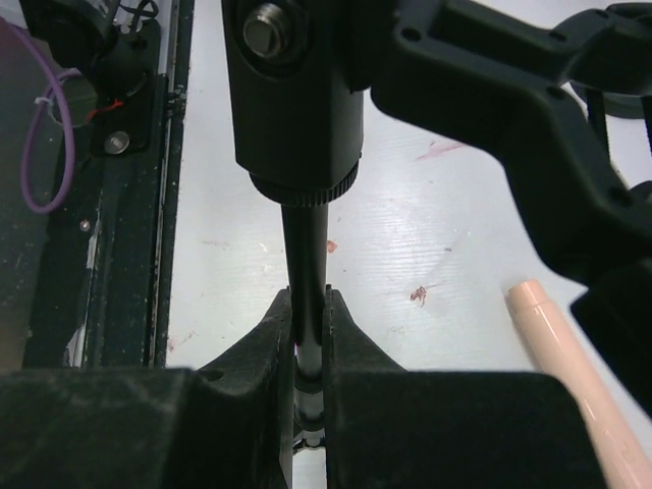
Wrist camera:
<question>For the pole seen at (306, 264) and point (364, 308), which is farther from the camera? Return JSON.</question>
<answer>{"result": "point (364, 308)"}</answer>
<question>Judging from the image, how far is the pole seen at (306, 264) from point (348, 340) in cm? Return JSON.</question>
<answer>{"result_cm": 2.9}</answer>
<question>i need the depth for point (24, 55)
In cm, please. Return JSON.</question>
<answer>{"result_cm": 52.9}</answer>
<question>Point (348, 340) — depth in cm? Return JSON.</question>
<answer>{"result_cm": 9.4}</answer>
<question>How far does the camera sit from point (95, 280) in cm? Return JSON.</question>
<answer>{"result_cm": 40.2}</answer>
<question>how far between point (319, 460) and point (364, 308)
In cm, please. Return JSON.</question>
<answer>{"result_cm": 12.9}</answer>
